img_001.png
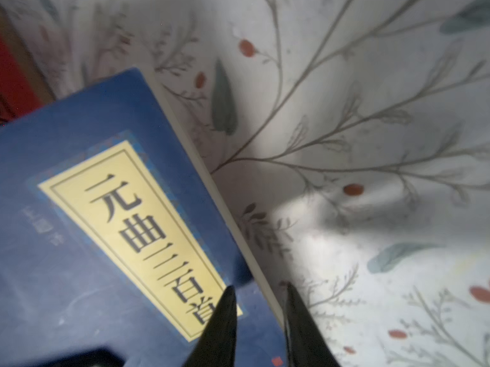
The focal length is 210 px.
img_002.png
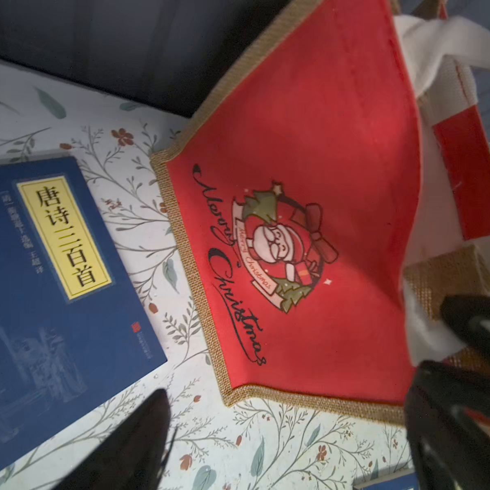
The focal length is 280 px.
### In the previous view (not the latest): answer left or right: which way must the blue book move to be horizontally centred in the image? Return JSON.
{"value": "right"}

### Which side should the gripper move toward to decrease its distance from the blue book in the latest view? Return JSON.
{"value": "left"}

